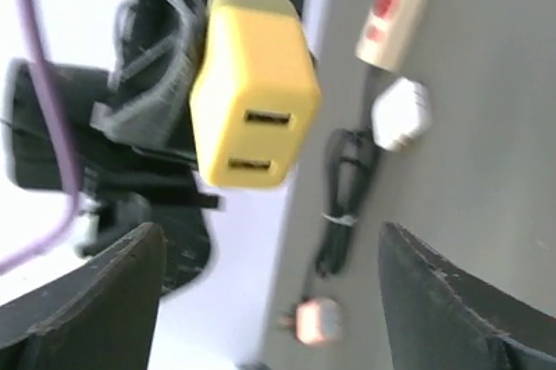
Moving the white adapter seen at column 401, row 111 the greatest distance sideways to touch a side border, which border, left or right, would it touch?
Left

If the frame were rotated by two half-turns, where would the white adapter seen at column 401, row 111 sit relative to the yellow adapter seen at column 255, row 98, left or right?
Right

Of the white adapter seen at column 401, row 111 and the yellow adapter seen at column 255, row 98, is the yellow adapter seen at column 255, row 98 the one that isn't nearer the camera?
No

If the camera were focused on the white adapter seen at column 401, row 111, would switching to the yellow adapter seen at column 255, row 98 mean focusing nearer?
Yes

